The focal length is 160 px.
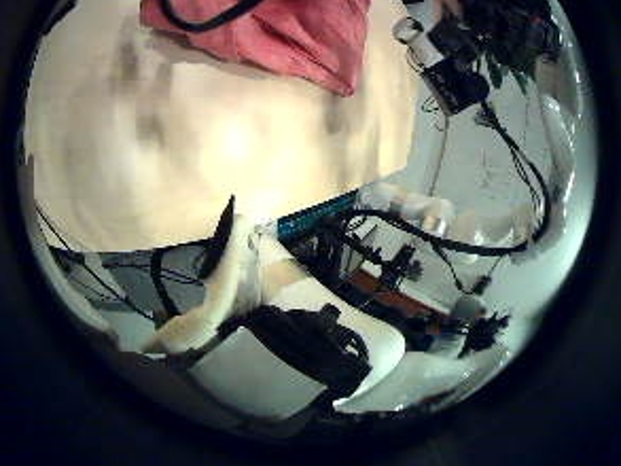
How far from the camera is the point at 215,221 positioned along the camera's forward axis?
22.4 centimetres

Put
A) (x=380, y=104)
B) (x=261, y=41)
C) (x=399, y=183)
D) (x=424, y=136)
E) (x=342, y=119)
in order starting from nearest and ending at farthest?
1. (x=261, y=41)
2. (x=342, y=119)
3. (x=380, y=104)
4. (x=424, y=136)
5. (x=399, y=183)

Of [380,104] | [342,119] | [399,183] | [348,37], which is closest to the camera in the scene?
[348,37]

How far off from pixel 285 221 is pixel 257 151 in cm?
21.4

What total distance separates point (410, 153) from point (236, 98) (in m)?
1.299

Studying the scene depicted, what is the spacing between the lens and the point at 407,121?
0.515m

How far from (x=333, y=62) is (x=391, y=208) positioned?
1.547ft

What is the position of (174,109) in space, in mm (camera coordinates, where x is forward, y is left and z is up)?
(101, 151, 109)

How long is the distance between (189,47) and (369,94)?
0.393m

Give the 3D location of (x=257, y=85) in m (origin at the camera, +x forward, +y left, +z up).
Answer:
(0.134, 0.071, 0.175)

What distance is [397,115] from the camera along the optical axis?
422 mm

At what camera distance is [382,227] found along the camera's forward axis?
5.065ft

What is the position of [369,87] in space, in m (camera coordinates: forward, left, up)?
(0.261, -0.156, 0.329)

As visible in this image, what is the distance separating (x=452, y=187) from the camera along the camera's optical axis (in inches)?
36.52

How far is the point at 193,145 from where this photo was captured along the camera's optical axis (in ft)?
0.462

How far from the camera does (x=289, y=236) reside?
443 mm

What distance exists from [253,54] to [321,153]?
0.217m

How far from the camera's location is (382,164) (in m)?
0.504

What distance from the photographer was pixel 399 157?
23.78 inches

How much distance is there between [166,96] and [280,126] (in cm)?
16.0

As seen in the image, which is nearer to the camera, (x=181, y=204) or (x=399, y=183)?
(x=181, y=204)

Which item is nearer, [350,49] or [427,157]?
[350,49]

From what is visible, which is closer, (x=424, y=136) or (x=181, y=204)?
(x=181, y=204)
